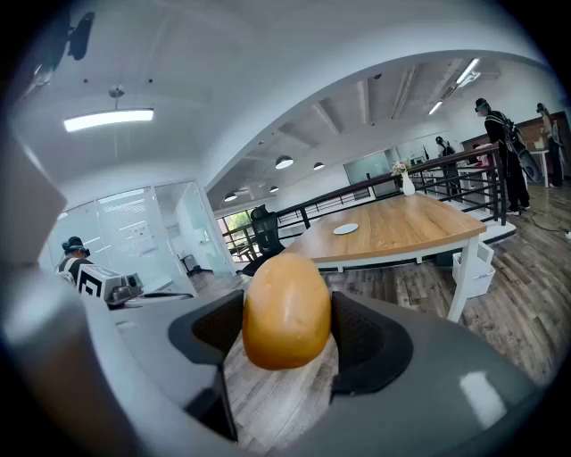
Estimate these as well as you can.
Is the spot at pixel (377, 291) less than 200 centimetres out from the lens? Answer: yes
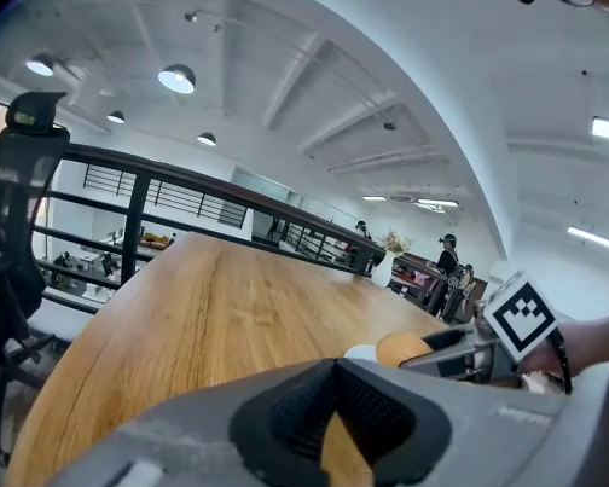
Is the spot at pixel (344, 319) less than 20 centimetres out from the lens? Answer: no
